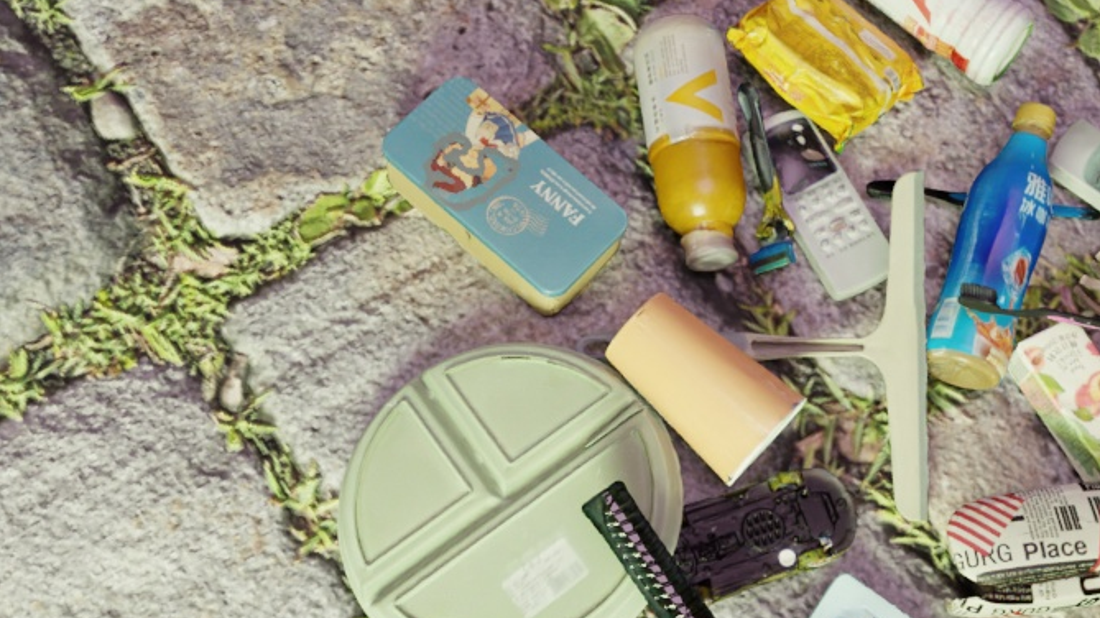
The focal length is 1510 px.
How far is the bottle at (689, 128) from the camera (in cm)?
109.5
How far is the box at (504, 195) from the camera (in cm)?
106.3
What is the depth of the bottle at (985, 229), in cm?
110.1
